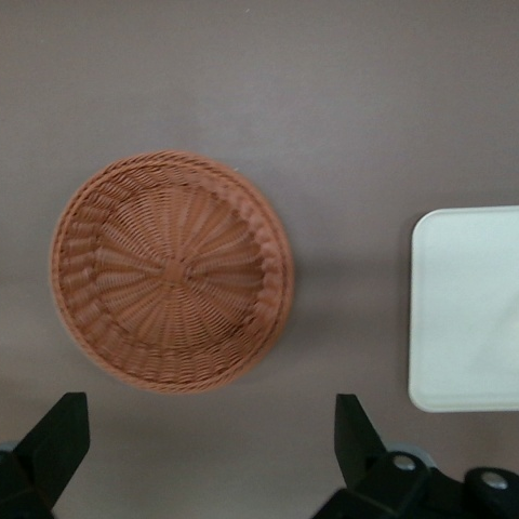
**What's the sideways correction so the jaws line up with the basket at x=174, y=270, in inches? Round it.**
3 inches left to line up with the basket at x=174, y=270.

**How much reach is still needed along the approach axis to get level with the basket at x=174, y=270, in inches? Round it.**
15 inches from the fingertips.

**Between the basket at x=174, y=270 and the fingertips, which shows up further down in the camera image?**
The fingertips are further down in the camera image.

